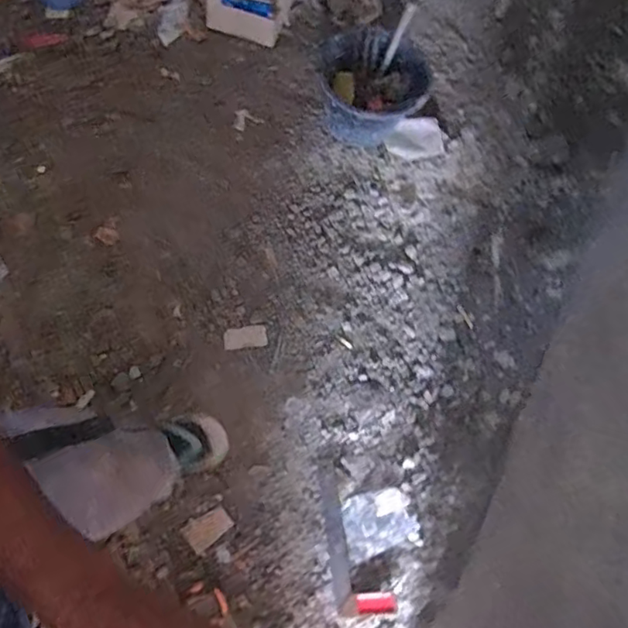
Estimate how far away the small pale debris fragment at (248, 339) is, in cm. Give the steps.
Edge pixels: (223, 340), (267, 335)
Real size: about 11.2 cm
Size in the image = sqrt((267 - 223)^2 + (340 - 335)^2) = 44 px
Focal length: about 570 px
Distance = focal length * real size / size in the image = 570 * 11.2 / 44 = 145.1 cm
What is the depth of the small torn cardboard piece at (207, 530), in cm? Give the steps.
Edge pixels: (188, 544), (225, 510)
Real size: about 11.7 cm
Size in the image = sqrt((225 - 188)^2 + (544 - 510)^2) = 50 px
Distance = focal length * real size / size in the image = 570 * 11.7 / 50 = 133.4 cm
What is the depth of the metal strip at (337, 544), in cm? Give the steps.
Edge pixels: (324, 460), (344, 607)
Real size: about 33.7 cm
Size in the image = sqrt((344 - 324)^2 + (607 - 460)^2) = 148 px
Distance = focal length * real size / size in the image = 570 * 33.7 / 148 = 129.8 cm
